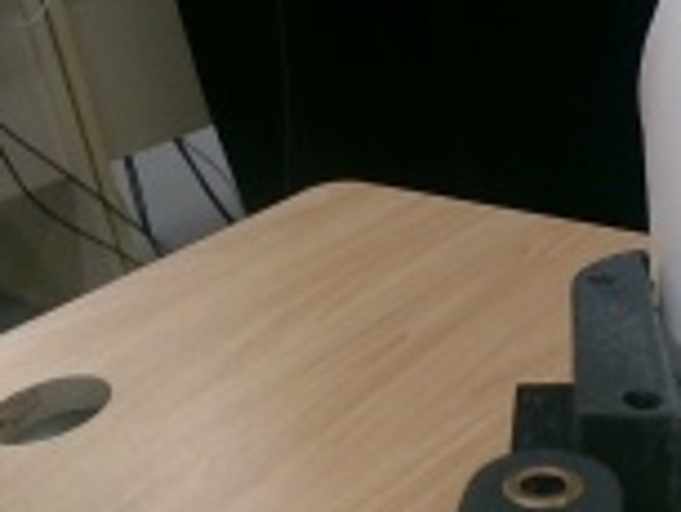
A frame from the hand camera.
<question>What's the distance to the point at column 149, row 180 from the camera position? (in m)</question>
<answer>Maybe 1.859 m.</answer>
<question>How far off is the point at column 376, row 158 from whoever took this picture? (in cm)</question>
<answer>The point at column 376, row 158 sits about 154.8 cm away.</answer>
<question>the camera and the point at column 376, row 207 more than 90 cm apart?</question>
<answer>no</answer>
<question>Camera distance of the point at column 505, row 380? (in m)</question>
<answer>0.385 m, roughly.</answer>
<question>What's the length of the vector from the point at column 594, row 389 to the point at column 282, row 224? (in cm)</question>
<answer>They're about 50.2 cm apart.</answer>
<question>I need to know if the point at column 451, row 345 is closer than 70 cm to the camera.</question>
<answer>yes</answer>
